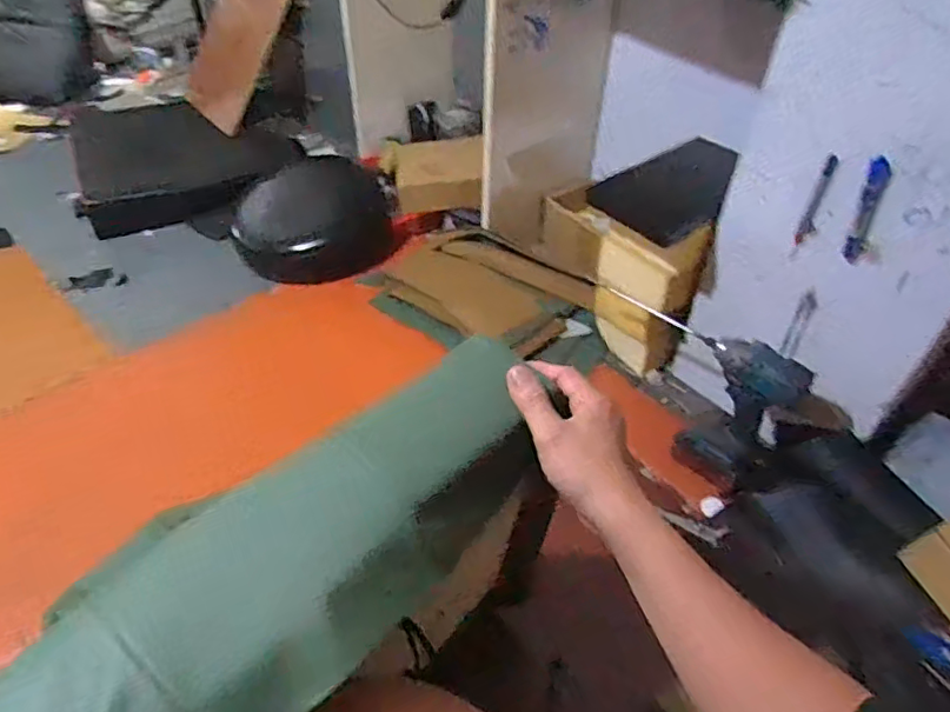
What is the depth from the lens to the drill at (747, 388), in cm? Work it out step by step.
Edge pixels: (613, 293), (805, 399)
Real size across the line of sight ≈ 33.9 cm
Size in the image = sqrt((805 - 613)^2 + (399 - 293)^2) = 219 px
Focal length ≈ 660 px
Distance from the camera = focal length * real size / size in the image = 660 * 33.9 / 219 = 102.2 cm
